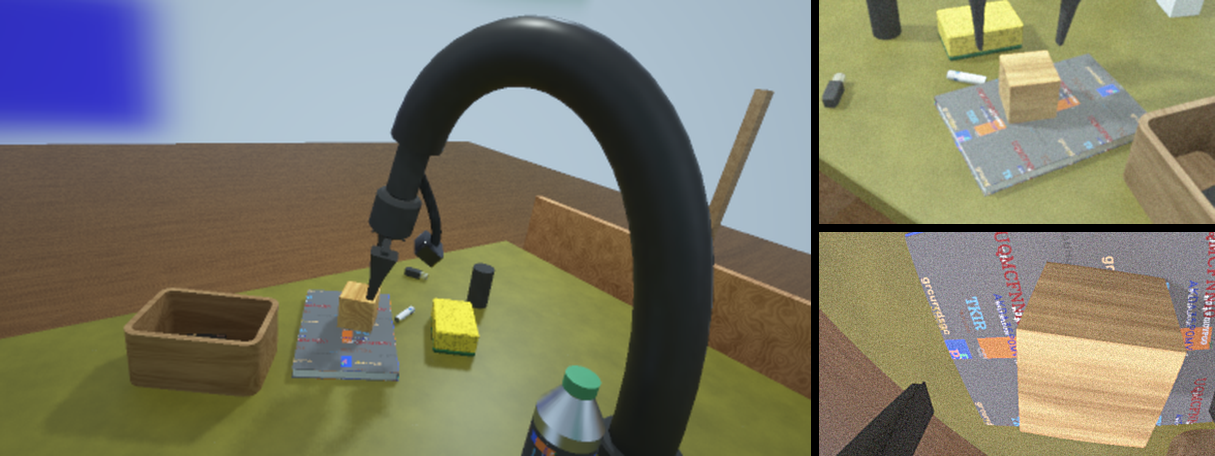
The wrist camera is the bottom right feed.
Question: The book @ 1183,238 and the surface at 910,336: which one is nearer to the camera?
A: the surface at 910,336 B: the book @ 1183,238
Answer: B

Question: Camera-to-block @ 1096,355 range?
A: 0.189 m B: 0.277 m C: 0.129 m D: 0.088 m
Answer: D

Question: Estimate the distance that separates the surface at 910,336 and the book @ 1183,238.
A: 0.112 m B: 0.165 m
Answer: B

Question: Estimate the distance from the camera to the surface at 1016,439.
A: 0.336 m B: 0.238 m
Answer: B

Question: Would the surface at 908,240 be more than 0.06 m from the camera in this shot?
A: Yes B: No
Answer: A

